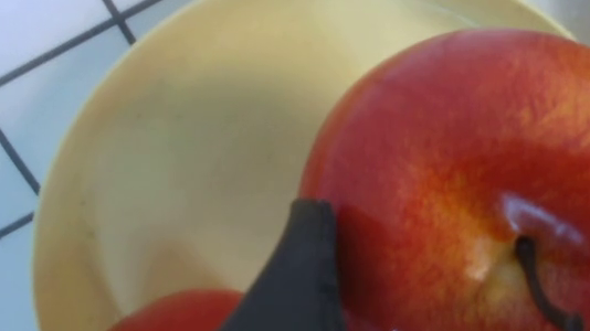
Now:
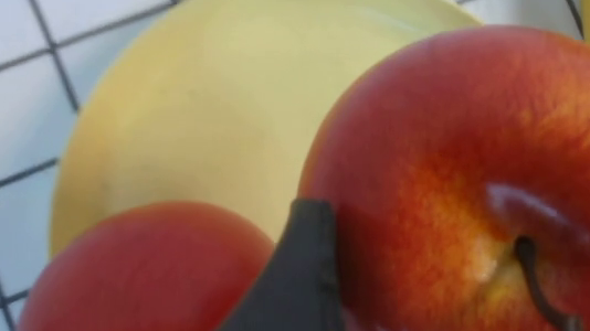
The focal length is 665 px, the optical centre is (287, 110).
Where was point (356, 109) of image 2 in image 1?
moved
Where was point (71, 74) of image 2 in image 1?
[21, 125]
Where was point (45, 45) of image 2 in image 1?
out of view
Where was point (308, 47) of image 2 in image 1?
[304, 63]
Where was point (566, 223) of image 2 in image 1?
moved
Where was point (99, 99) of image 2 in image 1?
[64, 161]
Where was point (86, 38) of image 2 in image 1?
[28, 78]
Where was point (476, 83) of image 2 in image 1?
moved
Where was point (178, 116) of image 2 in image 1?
[161, 165]
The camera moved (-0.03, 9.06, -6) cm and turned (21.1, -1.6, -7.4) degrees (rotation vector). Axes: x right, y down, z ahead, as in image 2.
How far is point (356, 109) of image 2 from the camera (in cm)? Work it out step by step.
In image 1: it moved, so can't triangulate
Depth by eye ≈ 11.2 cm
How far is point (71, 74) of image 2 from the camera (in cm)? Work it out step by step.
In image 1: (21, 125)
Lens distortion: small
With the camera's turn undone = (21, 125) rotated by (-21.1, 1.6, 7.4) degrees = (8, 345)
Shift in y = 345 - 74 = 271 px
Pixels from centre = 345 - 110 = 235 px
Depth = (focal length · move down - pixels from centre · move ahead) / shift = (665 · 9.06 - 235 · (-6)) / 271 = (6024.9 - (-1410)) / 271 = 7434.9 / 271 = 27.4 cm
